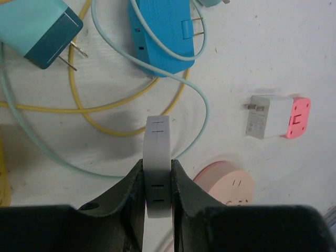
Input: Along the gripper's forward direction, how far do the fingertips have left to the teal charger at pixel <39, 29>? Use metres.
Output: About 0.039 m
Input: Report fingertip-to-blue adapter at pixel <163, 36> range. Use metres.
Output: About 0.095 m
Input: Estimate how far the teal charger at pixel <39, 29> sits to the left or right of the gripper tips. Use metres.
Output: 0.067 m left
